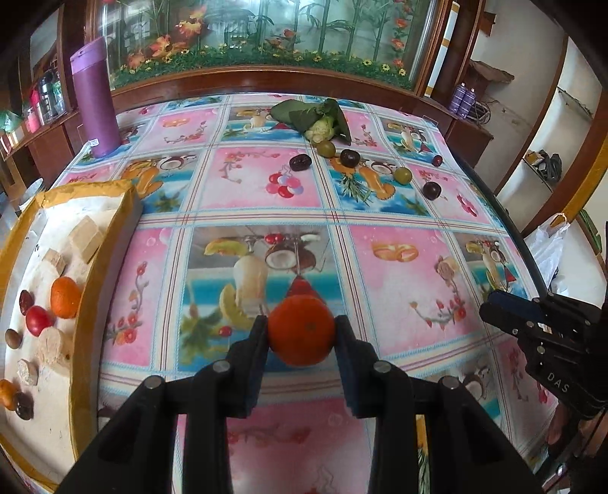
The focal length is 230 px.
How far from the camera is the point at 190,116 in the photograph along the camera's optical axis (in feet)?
1.09

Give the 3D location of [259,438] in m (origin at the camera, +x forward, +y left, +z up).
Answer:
(0.113, 0.025, -0.109)

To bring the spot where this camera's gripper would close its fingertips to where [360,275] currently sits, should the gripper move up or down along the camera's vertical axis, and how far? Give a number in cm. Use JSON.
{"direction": "up", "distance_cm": 2.3}

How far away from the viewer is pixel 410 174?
274 millimetres

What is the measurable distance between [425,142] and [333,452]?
20.50 inches

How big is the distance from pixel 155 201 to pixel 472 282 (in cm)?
35.7

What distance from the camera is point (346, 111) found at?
1.245 ft

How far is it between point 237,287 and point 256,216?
0.07 m

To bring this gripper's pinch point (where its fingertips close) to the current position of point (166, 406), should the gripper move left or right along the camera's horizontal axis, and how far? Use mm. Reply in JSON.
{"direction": "left", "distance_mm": 45}

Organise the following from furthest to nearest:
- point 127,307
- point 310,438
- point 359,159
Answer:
point 359,159, point 127,307, point 310,438

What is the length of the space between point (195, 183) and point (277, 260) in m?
0.14

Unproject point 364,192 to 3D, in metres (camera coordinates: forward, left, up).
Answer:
(0.259, -0.076, 0.081)

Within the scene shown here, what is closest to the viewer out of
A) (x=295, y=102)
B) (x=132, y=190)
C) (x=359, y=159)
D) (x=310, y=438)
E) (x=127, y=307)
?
(x=310, y=438)

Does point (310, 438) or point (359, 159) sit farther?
point (359, 159)

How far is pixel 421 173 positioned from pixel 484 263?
17.6 centimetres

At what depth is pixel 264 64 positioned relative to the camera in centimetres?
81.6

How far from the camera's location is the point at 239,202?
8.73 inches

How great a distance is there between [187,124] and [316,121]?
229mm

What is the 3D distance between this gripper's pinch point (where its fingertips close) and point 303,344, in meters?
0.03

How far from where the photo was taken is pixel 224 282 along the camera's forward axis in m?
0.17

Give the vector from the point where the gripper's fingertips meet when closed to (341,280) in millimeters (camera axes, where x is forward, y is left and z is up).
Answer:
(57, -33, 20)

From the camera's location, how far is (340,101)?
1.298 ft

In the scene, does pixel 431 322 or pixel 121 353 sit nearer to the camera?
pixel 121 353

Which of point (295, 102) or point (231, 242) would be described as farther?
point (295, 102)

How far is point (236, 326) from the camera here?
15.5cm

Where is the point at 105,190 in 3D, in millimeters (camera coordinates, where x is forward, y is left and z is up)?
(171, 202, 74)

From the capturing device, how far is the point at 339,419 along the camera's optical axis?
12.6 centimetres
